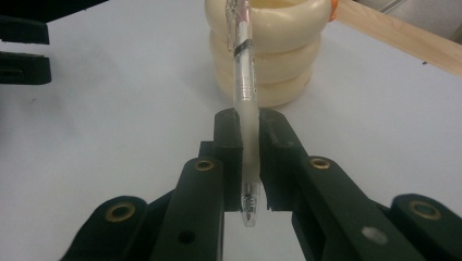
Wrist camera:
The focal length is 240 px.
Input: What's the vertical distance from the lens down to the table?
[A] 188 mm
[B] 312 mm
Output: [A]
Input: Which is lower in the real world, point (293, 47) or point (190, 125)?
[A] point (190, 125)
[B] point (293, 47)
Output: [A]
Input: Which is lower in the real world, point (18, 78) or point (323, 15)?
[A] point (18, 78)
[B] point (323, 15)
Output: [A]
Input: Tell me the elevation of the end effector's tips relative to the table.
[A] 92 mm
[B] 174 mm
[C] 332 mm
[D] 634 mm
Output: [A]
